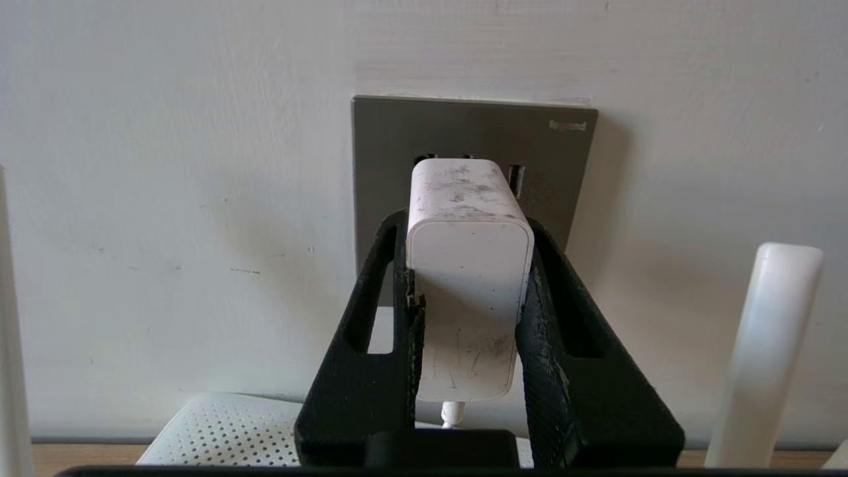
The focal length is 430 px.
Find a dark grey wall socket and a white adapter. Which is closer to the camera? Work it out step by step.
Dark grey wall socket: at (473, 132), depth: about 16.2 cm
White adapter: at (468, 277), depth: about 10.4 cm
Compare the depths: 10.4 < 16.2
Answer: white adapter
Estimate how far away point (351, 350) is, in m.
0.082
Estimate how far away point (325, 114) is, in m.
0.166
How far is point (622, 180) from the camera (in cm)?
17.8
